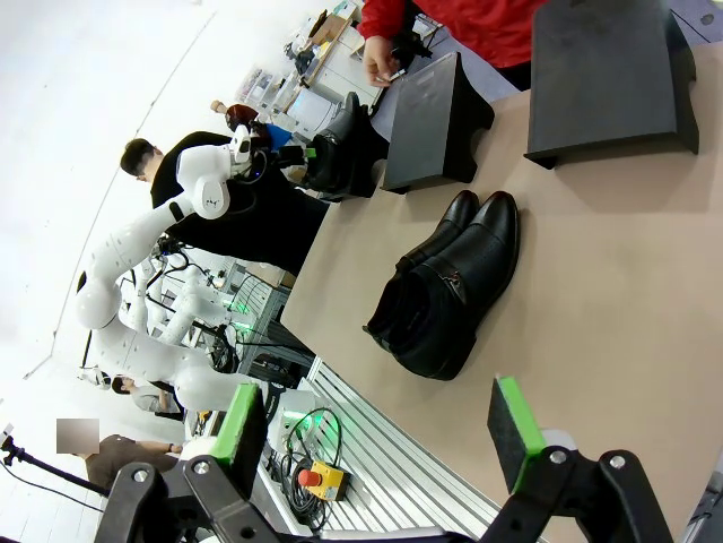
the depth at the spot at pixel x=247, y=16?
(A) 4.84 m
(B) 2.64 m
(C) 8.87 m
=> A
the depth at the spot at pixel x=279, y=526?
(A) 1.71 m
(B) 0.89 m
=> B
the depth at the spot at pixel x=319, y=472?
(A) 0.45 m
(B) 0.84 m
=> B
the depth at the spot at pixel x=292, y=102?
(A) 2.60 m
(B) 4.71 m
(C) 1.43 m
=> B
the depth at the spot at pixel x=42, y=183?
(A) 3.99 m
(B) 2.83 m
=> A
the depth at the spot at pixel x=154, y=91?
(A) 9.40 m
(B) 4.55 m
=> B
